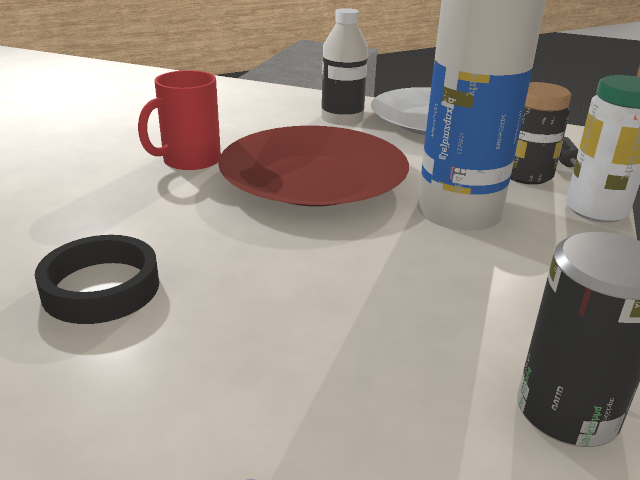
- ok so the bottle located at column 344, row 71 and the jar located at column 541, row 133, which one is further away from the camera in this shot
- The bottle
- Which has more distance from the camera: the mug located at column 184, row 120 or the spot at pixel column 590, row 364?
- The mug located at column 184, row 120
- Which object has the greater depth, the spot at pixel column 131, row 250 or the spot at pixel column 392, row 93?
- The spot at pixel column 392, row 93
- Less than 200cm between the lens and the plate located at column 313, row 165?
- Yes
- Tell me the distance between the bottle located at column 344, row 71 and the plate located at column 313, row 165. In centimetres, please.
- 16cm
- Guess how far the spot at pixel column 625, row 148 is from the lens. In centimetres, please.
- 59cm
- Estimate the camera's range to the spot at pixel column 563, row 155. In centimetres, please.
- 75cm
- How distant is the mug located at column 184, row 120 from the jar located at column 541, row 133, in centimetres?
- 39cm
